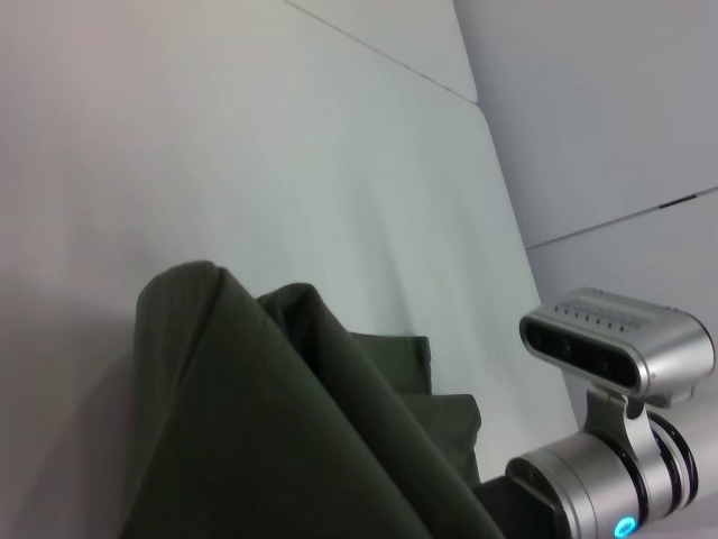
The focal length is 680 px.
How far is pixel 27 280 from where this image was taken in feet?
0.926

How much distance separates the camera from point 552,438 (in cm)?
76.2

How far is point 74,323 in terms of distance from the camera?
29.5cm

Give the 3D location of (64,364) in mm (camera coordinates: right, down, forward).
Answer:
(-119, 38, 286)

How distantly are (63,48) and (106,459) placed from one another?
0.196 meters

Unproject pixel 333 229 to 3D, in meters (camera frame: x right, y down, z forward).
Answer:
(-0.013, -0.032, 0.498)

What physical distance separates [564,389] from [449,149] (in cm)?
33.4

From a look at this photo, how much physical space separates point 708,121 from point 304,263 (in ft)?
1.884

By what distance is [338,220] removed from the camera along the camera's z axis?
1.662 ft

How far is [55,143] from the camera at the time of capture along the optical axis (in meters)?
0.314

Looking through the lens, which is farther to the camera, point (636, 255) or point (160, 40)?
point (636, 255)

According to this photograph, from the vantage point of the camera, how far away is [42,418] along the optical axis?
10.66 inches

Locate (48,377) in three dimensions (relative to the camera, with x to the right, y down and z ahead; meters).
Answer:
(-0.122, 0.042, 0.278)

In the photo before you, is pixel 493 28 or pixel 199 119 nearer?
pixel 199 119

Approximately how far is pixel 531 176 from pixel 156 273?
2.166 ft

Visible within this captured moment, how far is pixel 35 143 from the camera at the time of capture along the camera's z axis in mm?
305

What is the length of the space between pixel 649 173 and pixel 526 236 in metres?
0.164

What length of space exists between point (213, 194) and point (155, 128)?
4.9cm

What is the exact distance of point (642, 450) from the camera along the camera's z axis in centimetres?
32.7

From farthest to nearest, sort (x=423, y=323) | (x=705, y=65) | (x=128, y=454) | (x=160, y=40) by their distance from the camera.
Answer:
(x=705, y=65) → (x=423, y=323) → (x=160, y=40) → (x=128, y=454)

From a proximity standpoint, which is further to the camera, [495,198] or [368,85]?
[495,198]

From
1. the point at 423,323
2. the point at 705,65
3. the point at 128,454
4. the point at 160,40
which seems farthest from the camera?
the point at 705,65

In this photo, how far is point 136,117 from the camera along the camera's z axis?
36.2cm
